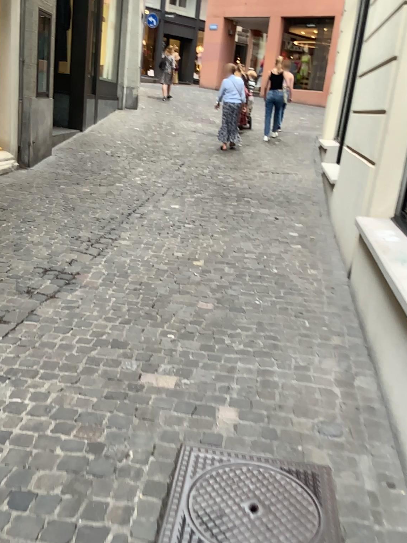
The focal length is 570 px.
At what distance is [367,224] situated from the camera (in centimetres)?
389

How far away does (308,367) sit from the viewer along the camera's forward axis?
301 cm

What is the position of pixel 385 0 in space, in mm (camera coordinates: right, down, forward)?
(1405, -2087, 4339)

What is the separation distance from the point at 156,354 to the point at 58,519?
1.24m

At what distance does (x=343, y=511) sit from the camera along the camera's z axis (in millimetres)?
2000

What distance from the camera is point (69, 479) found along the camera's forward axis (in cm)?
201

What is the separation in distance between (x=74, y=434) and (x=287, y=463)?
85 cm

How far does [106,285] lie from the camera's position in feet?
12.8

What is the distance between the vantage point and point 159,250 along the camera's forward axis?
4724 mm

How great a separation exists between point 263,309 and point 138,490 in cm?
192

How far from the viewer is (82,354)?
293cm

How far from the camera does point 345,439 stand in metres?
2.41

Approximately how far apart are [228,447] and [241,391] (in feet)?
1.49

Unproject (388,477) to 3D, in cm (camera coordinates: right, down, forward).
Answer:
(71, 79, 219)

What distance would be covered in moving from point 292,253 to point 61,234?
2.03 meters

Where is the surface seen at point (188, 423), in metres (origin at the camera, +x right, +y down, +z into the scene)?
(-0.06, 0.65, 2.41)

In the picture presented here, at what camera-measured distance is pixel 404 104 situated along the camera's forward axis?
403 cm

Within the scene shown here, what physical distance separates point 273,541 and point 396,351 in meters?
1.06
